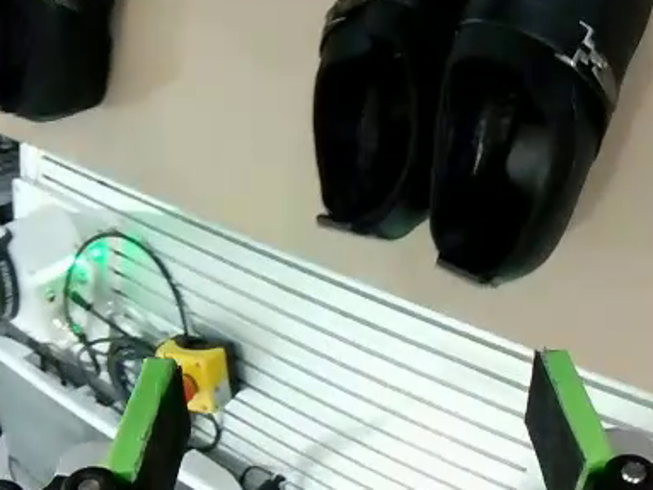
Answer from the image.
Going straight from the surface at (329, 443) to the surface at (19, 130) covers 0.495 meters.
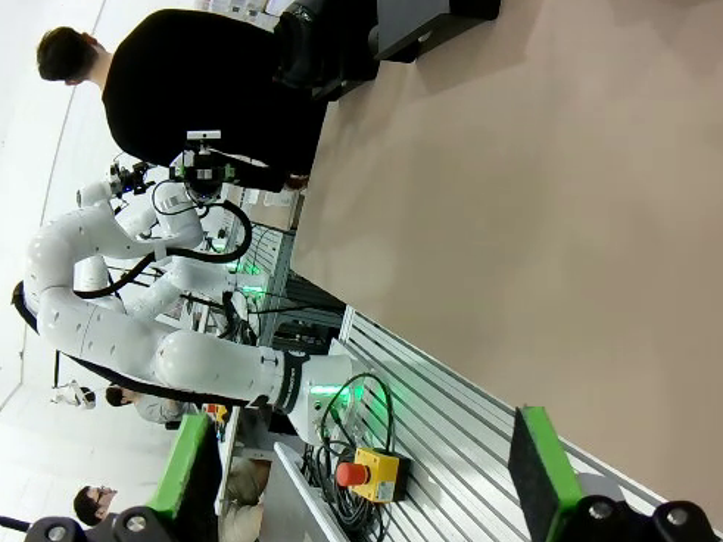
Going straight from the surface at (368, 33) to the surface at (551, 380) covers 0.748 meters.
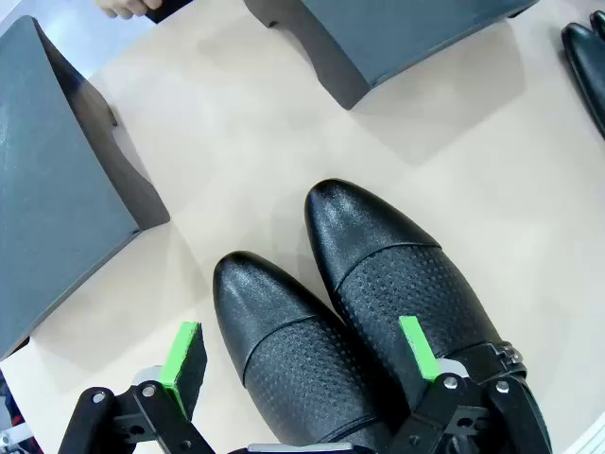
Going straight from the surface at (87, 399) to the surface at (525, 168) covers 0.322 meters.
